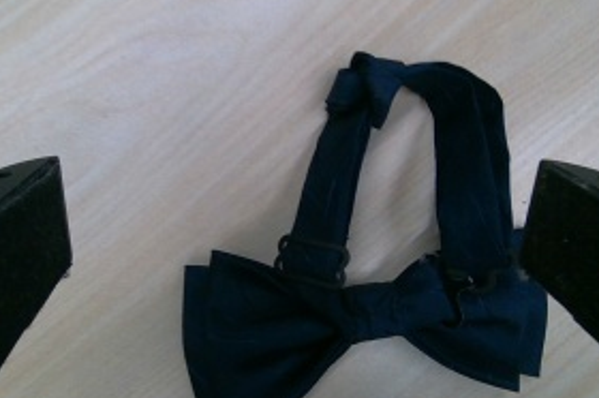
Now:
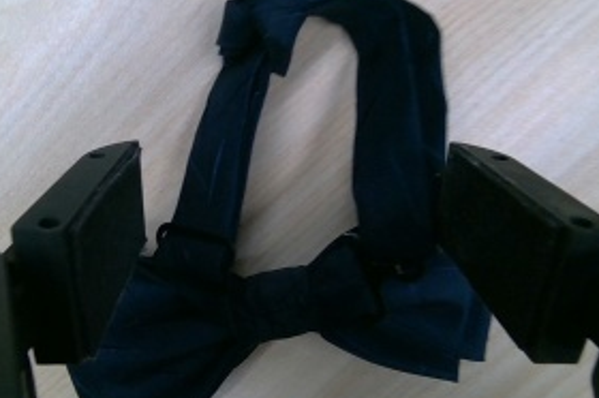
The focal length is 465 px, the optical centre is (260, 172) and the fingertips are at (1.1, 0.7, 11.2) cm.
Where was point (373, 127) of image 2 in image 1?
[453, 169]
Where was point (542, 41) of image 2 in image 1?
[575, 116]
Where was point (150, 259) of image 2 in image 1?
[272, 265]
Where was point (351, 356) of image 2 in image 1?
[431, 360]
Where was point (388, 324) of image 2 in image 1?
[462, 333]
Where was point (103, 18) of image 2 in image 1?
[237, 76]
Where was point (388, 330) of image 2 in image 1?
[462, 339]
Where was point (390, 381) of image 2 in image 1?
[462, 388]
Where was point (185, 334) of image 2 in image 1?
[297, 327]
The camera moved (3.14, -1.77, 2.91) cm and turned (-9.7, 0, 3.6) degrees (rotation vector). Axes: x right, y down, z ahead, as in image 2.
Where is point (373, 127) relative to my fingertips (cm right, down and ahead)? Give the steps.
Match in image 1: (453, 169)
Lens distortion: small
Corrected for the turn = (453, 169) rotated by (9.7, 0, -3.6) degrees = (453, 77)
Shift in x = 453 - 373 = 80 px
Pixels from centre = 453 - 260 = 193 px
Depth = (focal length * move right - pixels from centre * move ahead) / shift = (465 * 3.14 - 193 * 2.91) / 80 = (1460.1 - 561.63) / 80 = 898.47 / 80 = 11.2 cm
Right of the camera = (x - centre x) * depth / focal length = (373 - 260) * 11.2 / 465 = 2.7 cm
Down from the camera = (y - centre y) * depth / focal length = (127 - 172) * 11.2 / 465 = -1.1 cm
From the fingertips = (right, down, depth) - fingertips = (2.7, -1.1, 11.2) - (1.1, 0.7, 11.2) = (1.6, -1.8, 0.0) cm
Between the fingers? maybe
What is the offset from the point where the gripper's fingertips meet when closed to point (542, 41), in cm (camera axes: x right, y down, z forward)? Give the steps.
Match in image 1: (575, 116)
Lens distortion: small
Corrected for the turn = (575, 116) rotated by (9.7, 0, -3.6) degrees = (581, 13)
Shift in x = 581 - 542 = 39 px
Pixels from centre = 581 - 260 = 321 px
Depth = (focal length * move right - pixels from centre * move ahead) / shift = (465 * 3.14 - 321 * 2.91) / 39 = (1460.1 - 934.11) / 39 = 525.99 / 39 = 13.5 cm
Right of the camera = (x - centre x) * depth / focal length = (542 - 260) * 13.5 / 465 = 8.2 cm
Down from the camera = (y - centre y) * depth / focal length = (41 - 172) * 13.5 / 465 = -3.8 cm
From the fingertips = (right, down, depth) - fingertips = (8.2, -3.8, 13.5) - (1.1, 0.7, 11.2) = (7.1, -4.5, 2.3) cm
Between the fingers? no
